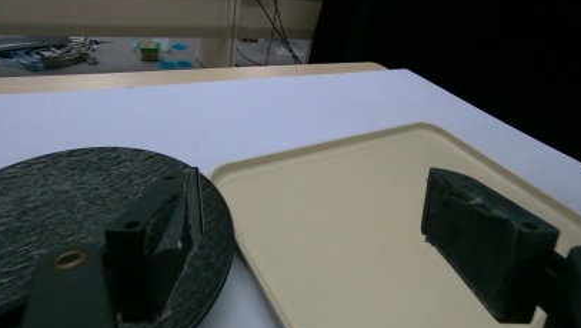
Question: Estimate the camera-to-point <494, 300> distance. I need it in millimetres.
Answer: 72

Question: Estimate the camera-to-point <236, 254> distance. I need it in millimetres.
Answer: 252

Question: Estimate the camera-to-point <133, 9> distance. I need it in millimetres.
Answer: 1099

